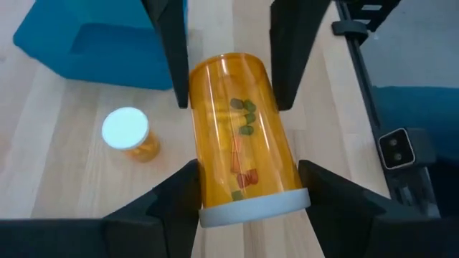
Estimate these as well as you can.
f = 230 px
To fit around the orange bottle at (244, 143), the fingers should spread 37 mm.
